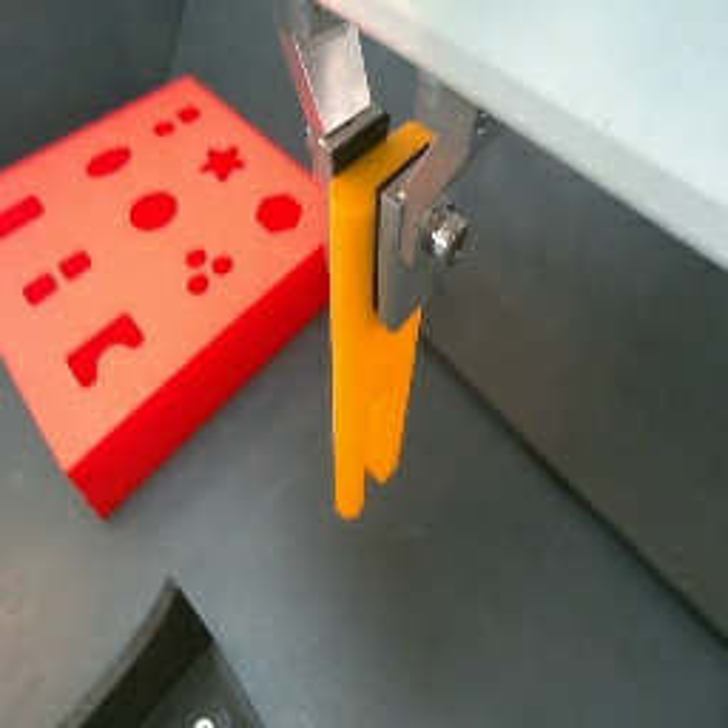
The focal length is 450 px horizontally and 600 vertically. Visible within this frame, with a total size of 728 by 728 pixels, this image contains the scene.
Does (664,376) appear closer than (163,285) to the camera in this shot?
Yes

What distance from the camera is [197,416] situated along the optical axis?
0.300 meters

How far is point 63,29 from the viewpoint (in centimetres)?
42.9

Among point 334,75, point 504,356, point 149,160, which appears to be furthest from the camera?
point 149,160

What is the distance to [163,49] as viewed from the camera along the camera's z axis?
0.494 meters

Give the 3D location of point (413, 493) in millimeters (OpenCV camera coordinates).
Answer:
(38, 63, 289)

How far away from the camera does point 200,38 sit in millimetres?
473

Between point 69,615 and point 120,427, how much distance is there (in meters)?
0.084

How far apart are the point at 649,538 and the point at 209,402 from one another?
0.285 m

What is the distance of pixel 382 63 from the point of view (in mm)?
357

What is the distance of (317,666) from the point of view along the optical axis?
0.787ft

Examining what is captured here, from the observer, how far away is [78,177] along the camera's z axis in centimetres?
35.2

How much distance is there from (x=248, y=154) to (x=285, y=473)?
0.679ft

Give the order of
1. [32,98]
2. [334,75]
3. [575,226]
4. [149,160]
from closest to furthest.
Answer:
[334,75]
[575,226]
[149,160]
[32,98]

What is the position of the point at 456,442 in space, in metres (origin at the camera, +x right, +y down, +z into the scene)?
(0.070, 0.041, 0.308)

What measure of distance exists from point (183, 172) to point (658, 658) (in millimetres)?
408

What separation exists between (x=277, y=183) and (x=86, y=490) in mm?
213

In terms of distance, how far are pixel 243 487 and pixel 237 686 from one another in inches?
3.50

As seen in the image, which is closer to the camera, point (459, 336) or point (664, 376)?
point (664, 376)

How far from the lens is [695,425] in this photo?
0.822ft

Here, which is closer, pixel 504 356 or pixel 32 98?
pixel 504 356

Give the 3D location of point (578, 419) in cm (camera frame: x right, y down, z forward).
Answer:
(14.3, 2.7, 28.3)

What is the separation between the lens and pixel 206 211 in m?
0.336
